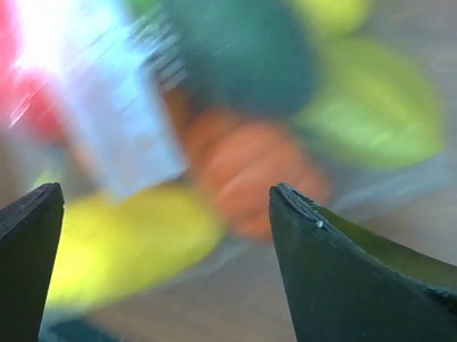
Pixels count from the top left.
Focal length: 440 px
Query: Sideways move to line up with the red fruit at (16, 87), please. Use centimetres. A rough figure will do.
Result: left 6
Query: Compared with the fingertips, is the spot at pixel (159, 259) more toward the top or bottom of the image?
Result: bottom
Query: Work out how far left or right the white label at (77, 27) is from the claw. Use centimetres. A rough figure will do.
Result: left 4
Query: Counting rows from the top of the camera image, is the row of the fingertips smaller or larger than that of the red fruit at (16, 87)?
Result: larger
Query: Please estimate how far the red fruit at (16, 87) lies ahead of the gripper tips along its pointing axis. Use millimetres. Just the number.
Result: 57
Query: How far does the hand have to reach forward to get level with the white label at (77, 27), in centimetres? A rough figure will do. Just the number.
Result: 7
